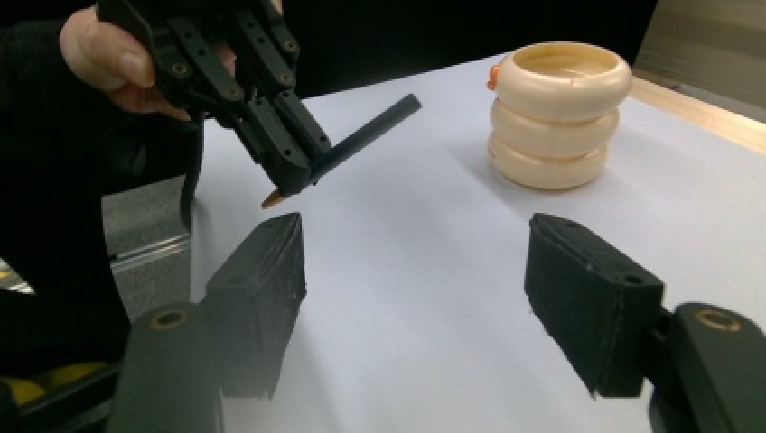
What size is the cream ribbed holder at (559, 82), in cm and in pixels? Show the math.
Physical size ≈ 12.7 cm
Edge pixels: (560, 42), (560, 188)
Apparent size = 188 − 42 = 146 px
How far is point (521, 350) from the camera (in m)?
0.23
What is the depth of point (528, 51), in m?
0.33
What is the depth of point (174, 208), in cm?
162.5
